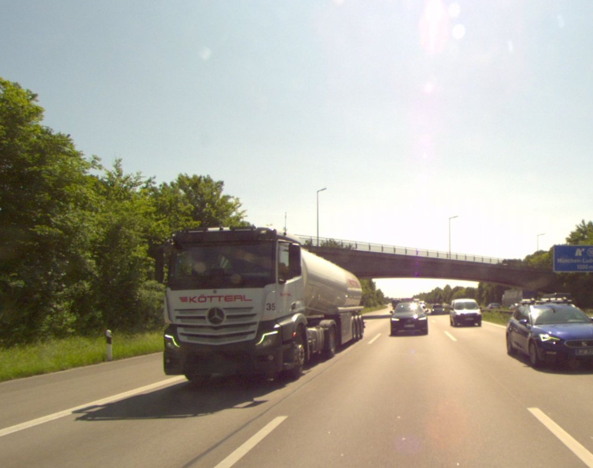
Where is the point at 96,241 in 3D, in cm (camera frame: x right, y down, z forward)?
(-877, 64, 2409)

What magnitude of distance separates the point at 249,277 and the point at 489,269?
2523 inches

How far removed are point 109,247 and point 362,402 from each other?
66.9 feet

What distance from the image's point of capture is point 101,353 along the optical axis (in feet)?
55.2

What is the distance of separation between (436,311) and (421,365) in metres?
52.3

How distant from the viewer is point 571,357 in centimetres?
1049

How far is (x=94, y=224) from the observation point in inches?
859

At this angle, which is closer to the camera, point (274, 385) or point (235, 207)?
point (274, 385)

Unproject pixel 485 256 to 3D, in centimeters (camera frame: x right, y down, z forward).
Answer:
(3027, 303, 6578)

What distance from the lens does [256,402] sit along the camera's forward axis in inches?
315

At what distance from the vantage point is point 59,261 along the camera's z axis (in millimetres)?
23873

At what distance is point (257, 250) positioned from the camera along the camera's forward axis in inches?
437

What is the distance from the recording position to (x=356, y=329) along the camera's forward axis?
716 inches

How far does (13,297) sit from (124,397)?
36.6ft

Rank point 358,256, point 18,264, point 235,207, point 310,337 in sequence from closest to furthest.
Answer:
point 310,337
point 18,264
point 235,207
point 358,256

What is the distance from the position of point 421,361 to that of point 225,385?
17.3ft

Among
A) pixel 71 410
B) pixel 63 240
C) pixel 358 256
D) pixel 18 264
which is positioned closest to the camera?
pixel 71 410

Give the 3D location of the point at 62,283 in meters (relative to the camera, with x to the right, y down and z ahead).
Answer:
(-9.14, 2.28, 21.35)

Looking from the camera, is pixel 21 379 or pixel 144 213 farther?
pixel 144 213

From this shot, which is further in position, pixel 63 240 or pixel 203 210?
pixel 203 210

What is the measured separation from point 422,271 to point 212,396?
185ft

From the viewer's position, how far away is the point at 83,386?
38.3 feet

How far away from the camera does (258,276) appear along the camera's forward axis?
35.6 ft
